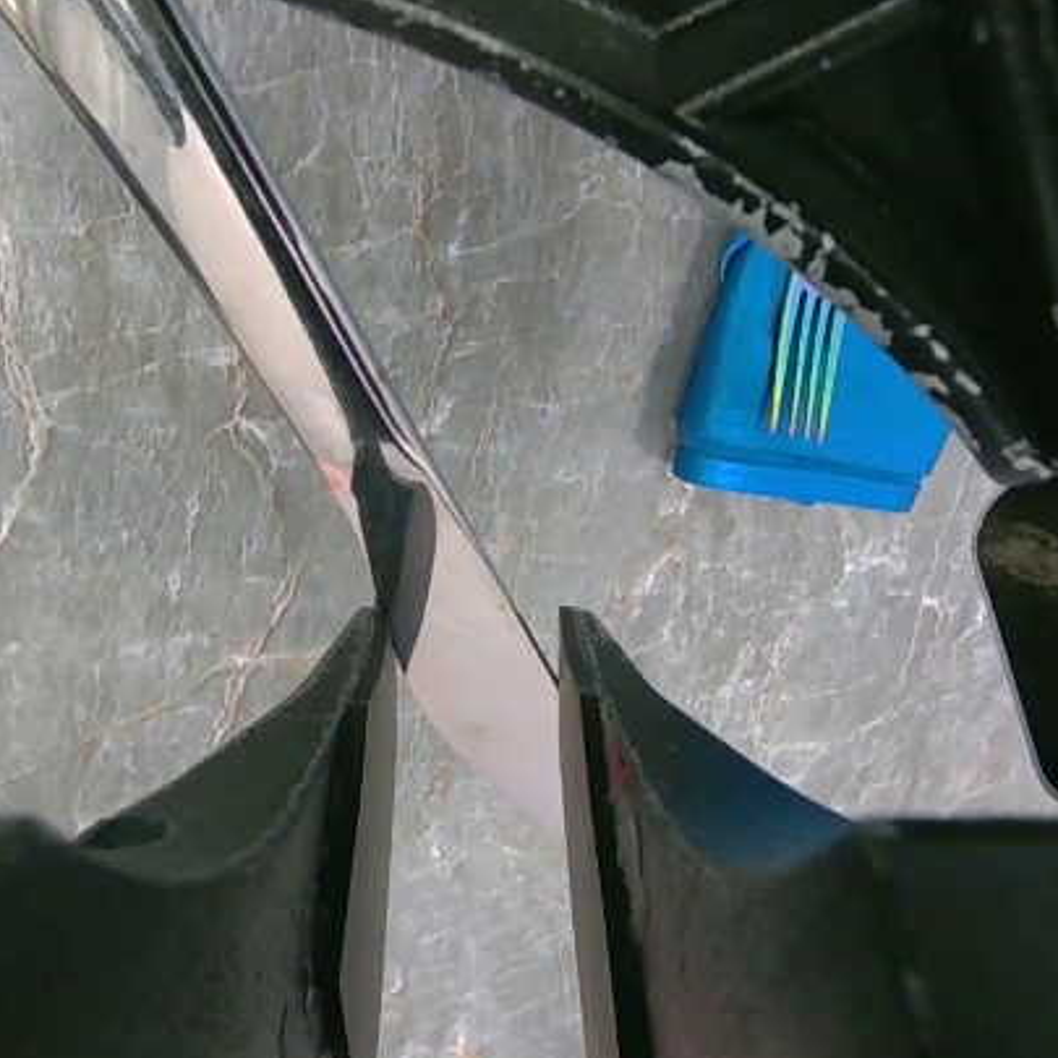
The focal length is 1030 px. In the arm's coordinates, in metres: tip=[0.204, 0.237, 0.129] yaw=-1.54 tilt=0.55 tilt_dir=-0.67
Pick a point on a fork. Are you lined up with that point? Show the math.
Fork: pixel (800, 356)
Spot straight below the gripper: (478, 636)
Offset right in the picture ≈ 0.129 m
Offset up in the picture ≈ -0.004 m
Picture right, in the arm's axes = (cos(yaw), sin(yaw)) = (cos(-1.54), sin(-1.54)) = (0.031, -1.000)
Picture up, in the arm's axes = (-sin(yaw), cos(yaw)) = (1.000, 0.031)
Move = offset right * picture right + offset up * picture up = 0.129 * (0.031, -1.000) + (-0.004) * (1.000, 0.031) = (0.000, -0.129) m
Target = tip + move = (0.204, 0.237) + (0.000, -0.129) = (0.204, 0.108) m
Distance to move = sqrt(0.000^2 + (-0.129)^2) = 0.129 m
Lined up (within 0.02 m)? 0.129 >= 0.02, so no
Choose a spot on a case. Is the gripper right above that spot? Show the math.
Case: pixel (740, 414)
Spot straight below the gripper: (478, 636)
Offset right in the picture ≈ 0.112 m
Offset up in the picture ≈ -0.017 m (measured in the arm's xy plane; from this camera angle, the point appears above the landing spot)
Picture right, in the arm's axes = (cos(yaw), sin(yaw)) = (cos(-1.54), sin(-1.54)) = (0.031, -1.000)
Picture up, in the arm's axes = (-sin(yaw), cos(yaw)) = (1.000, 0.031)
Move = offset right * picture right + offset up * picture up = 0.112 * (0.031, -1.000) + (-0.017) * (1.000, 0.031) = (-0.014, -0.113) m
Target = tip + move = (0.204, 0.237) + (-0.014, -0.113) = (0.190, 0.124) m
Distance to move = sqrt((-0.014)^2 + (-0.113)^2) = 0.114 m
Lined up (within 0.02 m)? 0.114 >= 0.02, so no
